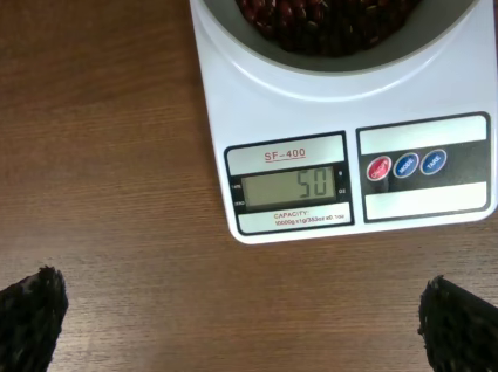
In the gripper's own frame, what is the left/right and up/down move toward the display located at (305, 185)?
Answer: Right: 0.032 metres / down: 0.035 metres
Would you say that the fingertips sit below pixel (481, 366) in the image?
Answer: No
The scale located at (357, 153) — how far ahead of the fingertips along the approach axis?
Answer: Roughly 0.119 metres
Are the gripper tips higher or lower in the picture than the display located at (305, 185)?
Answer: Lower
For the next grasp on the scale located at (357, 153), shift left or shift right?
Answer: Right
